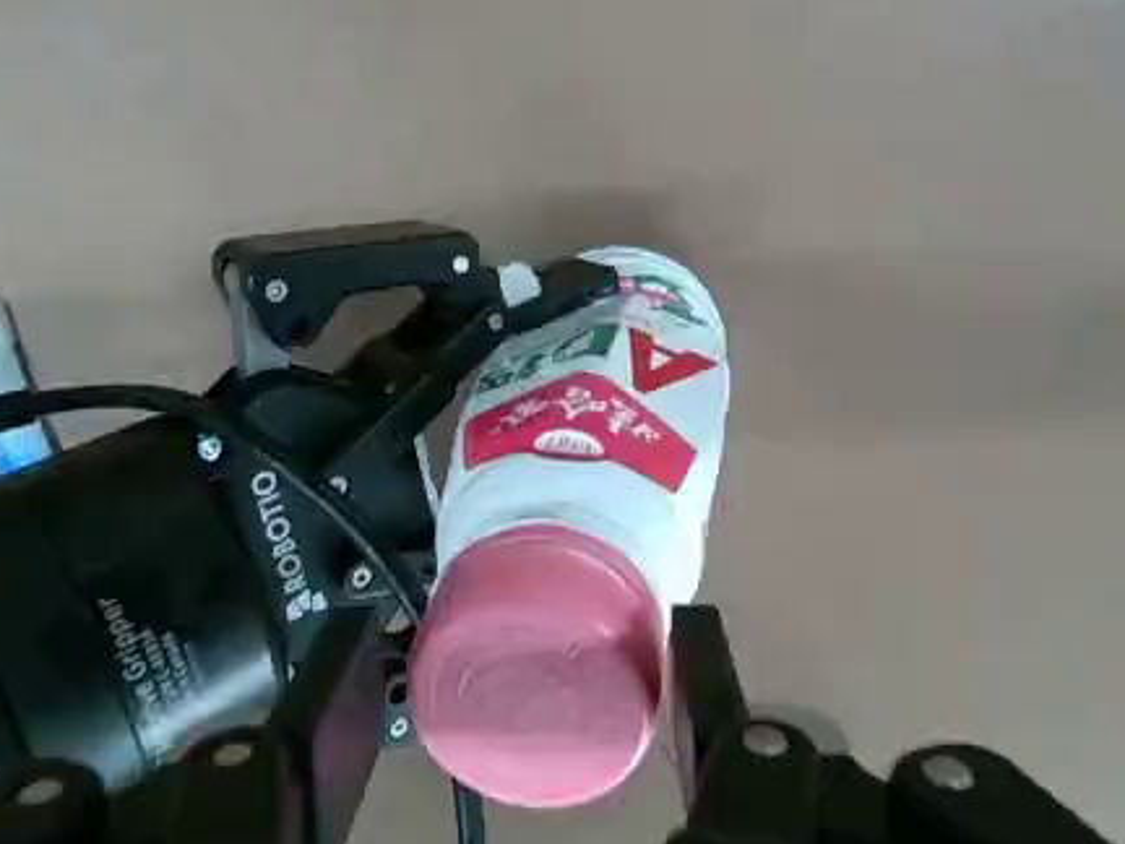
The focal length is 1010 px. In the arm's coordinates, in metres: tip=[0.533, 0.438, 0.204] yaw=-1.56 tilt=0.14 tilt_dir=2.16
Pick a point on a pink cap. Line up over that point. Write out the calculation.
Pink cap: at (529, 668)
Spot straight below the gripper: (532, 644)
Gap right in the picture ~ 0.001 m
Gap up in the picture ~ 0.000 m
Picture right, in the arm's axes = (cos(yaw), sin(yaw)) = (cos(-1.56), sin(-1.56)) = (0.011, -1.000)
Picture up, in the arm's axes = (-sin(yaw), cos(yaw)) = (1.000, 0.011)
Move = gap right * picture right + gap up * picture up = 0.001 * (0.011, -1.000) + 0.000 * (1.000, 0.011) = (0.000, -0.001) m
Target = tip + move = (0.533, 0.438) + (0.000, -0.001) = (0.533, 0.437) m
Length of the move = sqrt(0.000**2 + (-0.001)**2) = 0.001 m
Lined up before the move (within 0.02 m)? 0.001 < 0.02, so yes
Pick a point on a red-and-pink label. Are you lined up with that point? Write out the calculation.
Red-and-pink label: at (600, 399)
Spot straight below the gripper: (532, 644)
Gap right in the picture ~ 0.005 m
Gap up in the picture ~ 0.023 m
Picture right, in the arm's axes = (cos(yaw), sin(yaw)) = (cos(-1.56), sin(-1.56)) = (0.011, -1.000)
Picture up, in the arm's axes = (-sin(yaw), cos(yaw)) = (1.000, 0.011)
Move = gap right * picture right + gap up * picture up = 0.005 * (0.011, -1.000) + 0.023 * (1.000, 0.011) = (0.023, -0.005) m
Target = tip + move = (0.533, 0.438) + (0.023, -0.005) = (0.556, 0.433) m
Length of the move = sqrt(0.023**2 + (-0.005)**2) = 0.024 m
Lined up (within 0.02 m)? 0.024 >= 0.02, so no
